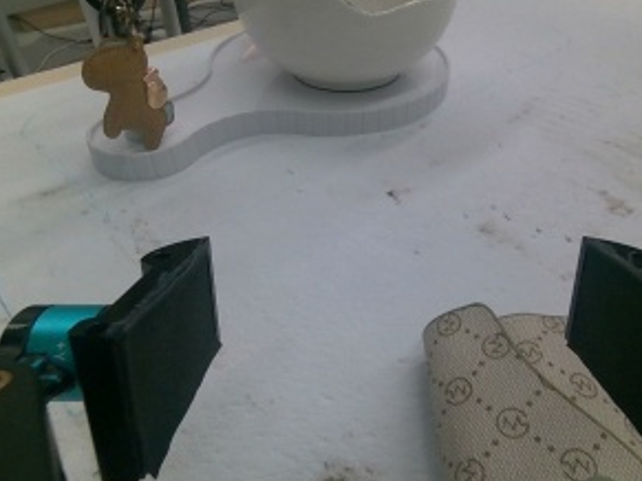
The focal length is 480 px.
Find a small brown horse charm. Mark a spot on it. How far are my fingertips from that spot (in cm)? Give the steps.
Where the fingertips would meet: at (391, 292), depth ~ 11.4 cm
Small brown horse charm: at (118, 73), depth ~ 21.6 cm
Forward = object depth - fingertip depth = 21.6 - 11.4 = 10.2 cm
Right of the fingertips ~ -11.5 cm
Down from the fingertips ~ -9.2 cm
Distance = sqrt(forward**2 + right**2 + down**2) = sqrt(10.2**2 + (-11.5)**2 + (-9.2)**2) = 17.9 cm
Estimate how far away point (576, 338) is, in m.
0.10
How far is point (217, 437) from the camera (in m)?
0.15
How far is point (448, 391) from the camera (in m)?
0.14
